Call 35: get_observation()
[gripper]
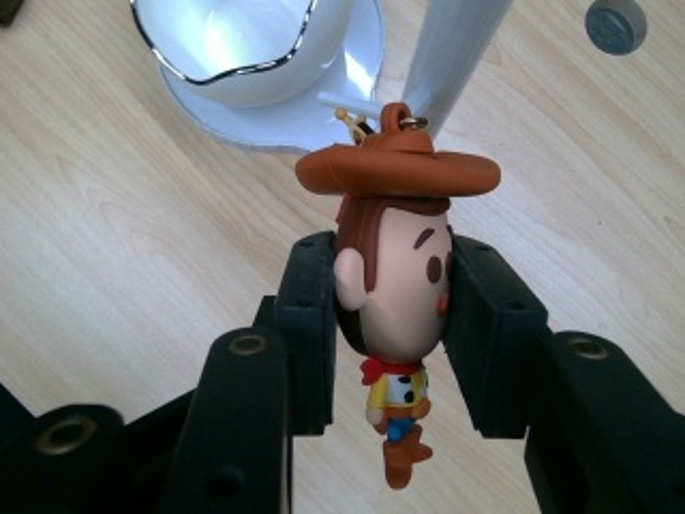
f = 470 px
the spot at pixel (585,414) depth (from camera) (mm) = 59
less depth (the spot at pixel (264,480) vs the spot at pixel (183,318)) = spot at pixel (264,480)
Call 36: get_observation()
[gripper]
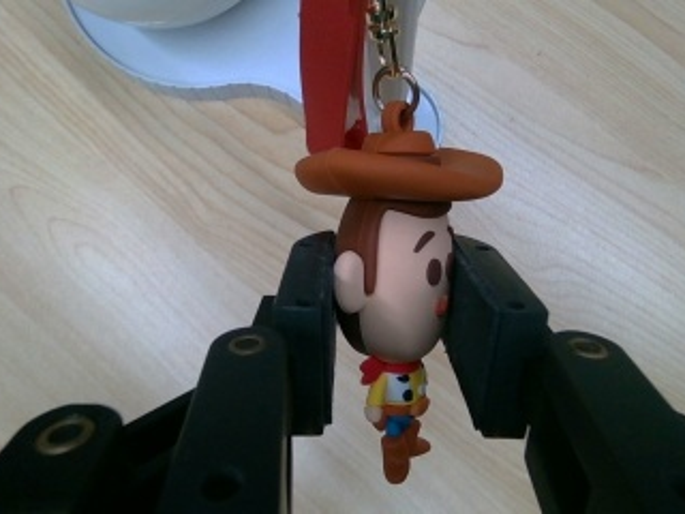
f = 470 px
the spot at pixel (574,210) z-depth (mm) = 239
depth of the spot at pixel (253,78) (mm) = 243
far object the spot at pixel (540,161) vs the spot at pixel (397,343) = spot at pixel (540,161)
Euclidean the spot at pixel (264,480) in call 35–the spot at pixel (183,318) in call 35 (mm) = 308
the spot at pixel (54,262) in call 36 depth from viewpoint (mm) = 257
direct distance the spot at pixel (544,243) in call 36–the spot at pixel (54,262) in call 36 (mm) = 264
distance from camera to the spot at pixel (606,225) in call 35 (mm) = 347
